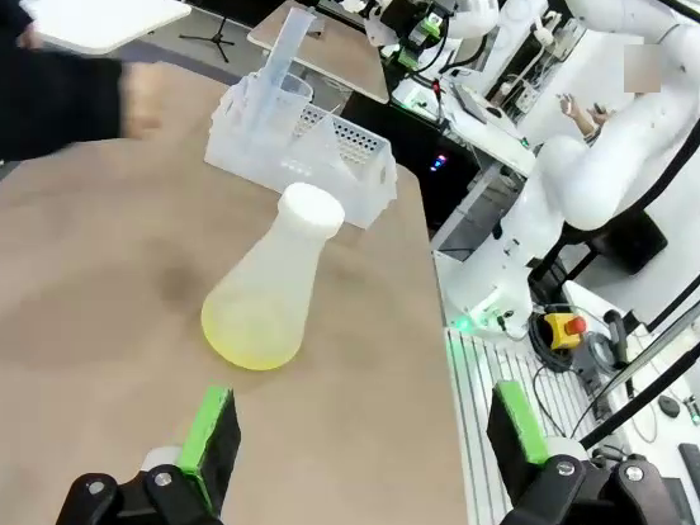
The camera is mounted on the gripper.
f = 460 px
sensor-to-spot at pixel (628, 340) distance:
105.6cm
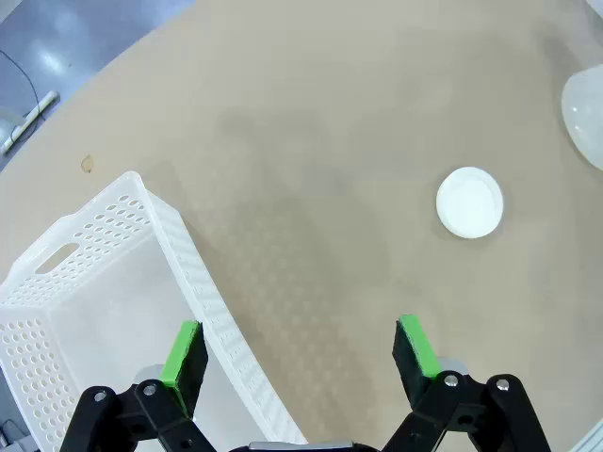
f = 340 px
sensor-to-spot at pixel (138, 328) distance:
25.4cm
